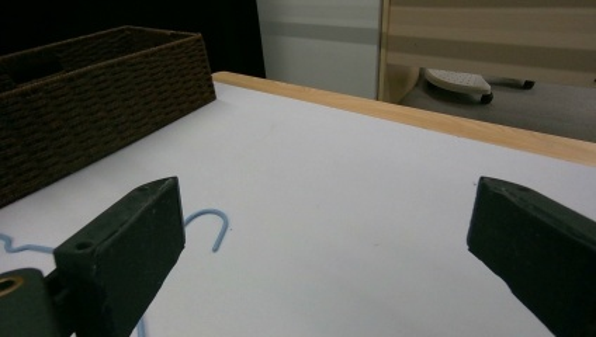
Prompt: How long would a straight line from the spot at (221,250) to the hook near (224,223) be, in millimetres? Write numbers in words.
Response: Thirty-three millimetres

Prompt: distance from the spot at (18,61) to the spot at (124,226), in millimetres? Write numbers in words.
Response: Six hundred eighty-three millimetres

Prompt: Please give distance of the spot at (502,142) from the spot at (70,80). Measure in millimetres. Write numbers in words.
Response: Five hundred sixty-six millimetres

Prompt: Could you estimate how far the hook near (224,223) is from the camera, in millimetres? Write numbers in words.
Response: Three hundred fourteen millimetres

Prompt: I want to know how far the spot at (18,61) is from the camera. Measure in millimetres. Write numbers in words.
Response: Five hundred thirty-five millimetres

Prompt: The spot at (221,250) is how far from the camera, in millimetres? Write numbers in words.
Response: Two hundred eighty-nine millimetres

